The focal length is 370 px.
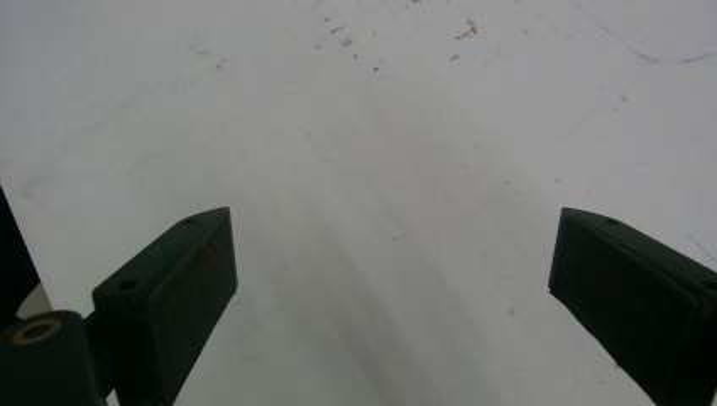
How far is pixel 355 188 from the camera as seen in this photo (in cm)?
17.4

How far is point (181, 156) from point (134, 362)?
0.139 metres

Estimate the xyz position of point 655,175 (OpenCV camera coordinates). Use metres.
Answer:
(0.140, -0.013, 0.172)

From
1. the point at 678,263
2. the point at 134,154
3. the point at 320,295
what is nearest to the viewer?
the point at 678,263

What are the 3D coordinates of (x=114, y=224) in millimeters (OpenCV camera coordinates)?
(-115, 10, 172)

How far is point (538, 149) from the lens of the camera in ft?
0.581

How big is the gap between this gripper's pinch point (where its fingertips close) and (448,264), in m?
0.063

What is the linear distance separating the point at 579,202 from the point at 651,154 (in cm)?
4.5

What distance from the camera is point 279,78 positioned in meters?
0.192

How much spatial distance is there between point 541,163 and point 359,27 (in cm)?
11.8

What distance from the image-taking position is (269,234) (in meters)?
0.169

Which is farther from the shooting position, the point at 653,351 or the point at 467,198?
the point at 467,198

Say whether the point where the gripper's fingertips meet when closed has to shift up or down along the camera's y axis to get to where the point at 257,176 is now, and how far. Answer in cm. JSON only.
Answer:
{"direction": "up", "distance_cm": 1.9}

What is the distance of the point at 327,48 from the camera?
196 mm

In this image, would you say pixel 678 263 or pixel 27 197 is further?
pixel 27 197

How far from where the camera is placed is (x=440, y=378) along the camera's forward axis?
0.150 metres

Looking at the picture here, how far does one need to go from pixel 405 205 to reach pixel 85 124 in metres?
0.168

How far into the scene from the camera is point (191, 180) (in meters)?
0.177

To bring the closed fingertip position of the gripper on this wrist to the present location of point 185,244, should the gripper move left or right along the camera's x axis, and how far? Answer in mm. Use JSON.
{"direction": "left", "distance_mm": 44}

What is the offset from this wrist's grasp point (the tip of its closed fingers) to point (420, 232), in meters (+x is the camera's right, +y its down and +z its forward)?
(0.019, 0.007, 0.055)

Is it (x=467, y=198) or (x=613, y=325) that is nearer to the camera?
(x=613, y=325)

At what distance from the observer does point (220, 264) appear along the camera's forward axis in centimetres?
8.6

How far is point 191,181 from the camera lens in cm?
17.7

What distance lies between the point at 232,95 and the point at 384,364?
14.9 cm

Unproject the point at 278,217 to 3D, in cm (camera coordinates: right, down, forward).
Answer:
(-3.7, 0.7, 17.1)

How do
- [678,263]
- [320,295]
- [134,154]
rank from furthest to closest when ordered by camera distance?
[134,154] > [320,295] > [678,263]

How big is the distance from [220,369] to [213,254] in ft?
0.312
